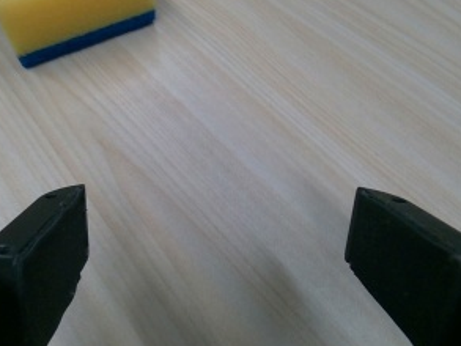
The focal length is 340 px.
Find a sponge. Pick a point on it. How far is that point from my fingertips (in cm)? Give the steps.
Where the fingertips would meet: pixel (210, 197), depth ≈ 11.2 cm
Sponge: pixel (55, 21), depth ≈ 14.2 cm
Forward = object depth - fingertip depth = 14.2 - 11.2 = 3.0 cm
Right of the fingertips ≈ -6.2 cm
Down from the fingertips ≈ -7.2 cm
Total distance = √(forward² + right² + down²) = √(3.0² + (-6.2)² + (-7.2)²) = 10.0 cm
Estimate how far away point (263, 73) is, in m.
0.164
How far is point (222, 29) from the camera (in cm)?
17.4
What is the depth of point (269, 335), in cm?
11.7
